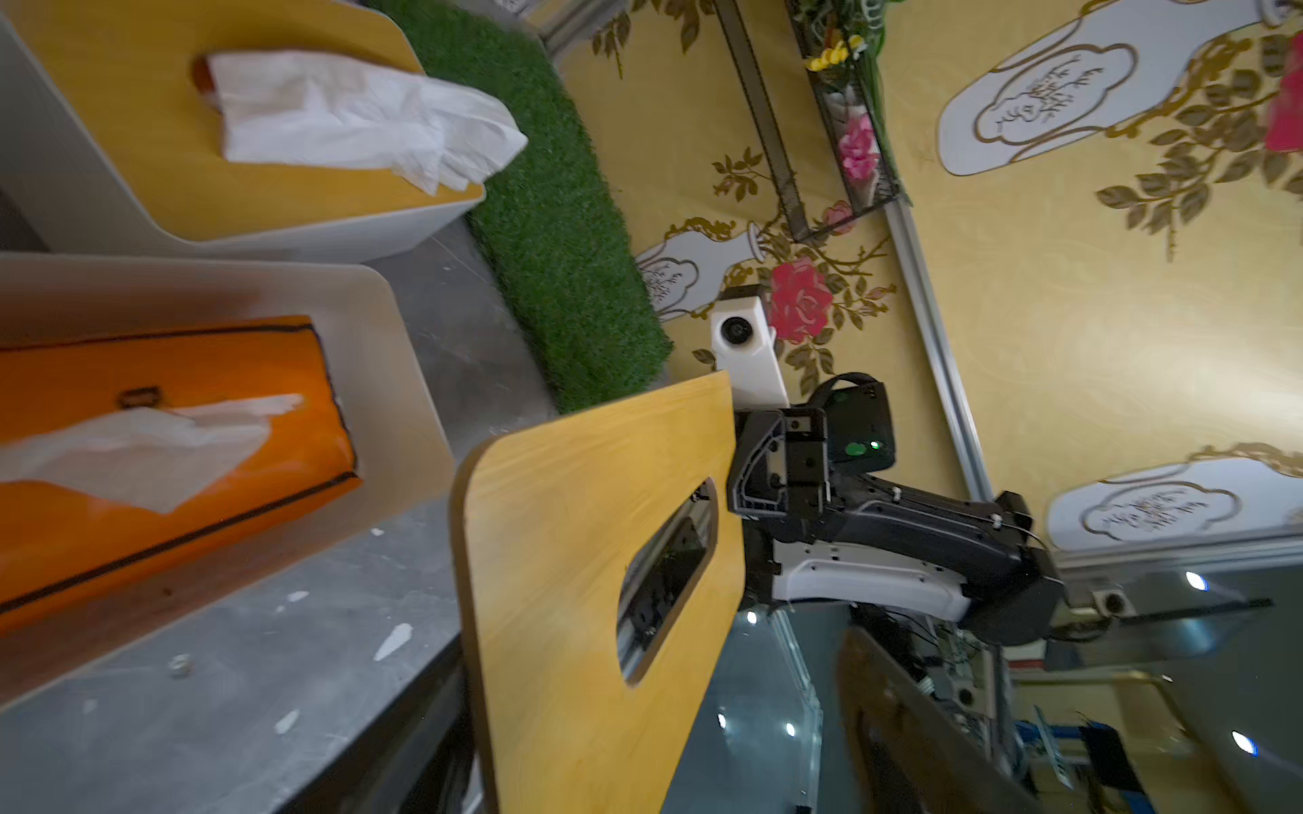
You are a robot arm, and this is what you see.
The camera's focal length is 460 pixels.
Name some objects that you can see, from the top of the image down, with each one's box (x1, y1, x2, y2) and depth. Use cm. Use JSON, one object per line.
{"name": "green artificial grass mat", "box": [369, 0, 672, 412], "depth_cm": 56.5}
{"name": "white tissue", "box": [208, 52, 527, 195], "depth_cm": 21.5}
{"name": "pink flower", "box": [839, 115, 880, 182], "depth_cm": 56.3}
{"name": "white plastic box", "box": [0, 252, 455, 704], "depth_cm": 25.9}
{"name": "white tissue", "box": [0, 394, 303, 513], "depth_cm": 15.8}

